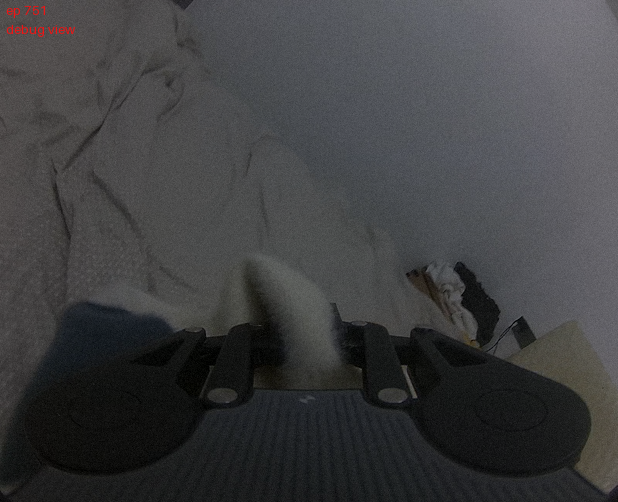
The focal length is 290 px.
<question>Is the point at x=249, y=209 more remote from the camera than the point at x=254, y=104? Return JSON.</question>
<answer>{"value": false}</answer>
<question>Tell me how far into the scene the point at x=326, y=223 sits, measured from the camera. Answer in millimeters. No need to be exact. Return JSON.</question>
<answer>{"value_mm": 601}</answer>
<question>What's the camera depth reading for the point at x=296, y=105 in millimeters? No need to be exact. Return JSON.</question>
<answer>{"value_mm": 1088}</answer>
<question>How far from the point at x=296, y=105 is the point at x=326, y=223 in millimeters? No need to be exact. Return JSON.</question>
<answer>{"value_mm": 715}</answer>
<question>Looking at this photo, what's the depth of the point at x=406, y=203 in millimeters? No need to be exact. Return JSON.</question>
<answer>{"value_mm": 1179}</answer>
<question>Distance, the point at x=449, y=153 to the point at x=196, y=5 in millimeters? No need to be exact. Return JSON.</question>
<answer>{"value_mm": 1334}</answer>
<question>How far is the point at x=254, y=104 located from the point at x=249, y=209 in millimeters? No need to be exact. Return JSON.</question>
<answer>{"value_mm": 896}</answer>
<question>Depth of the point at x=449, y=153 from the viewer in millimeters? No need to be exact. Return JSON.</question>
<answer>{"value_mm": 1049}</answer>
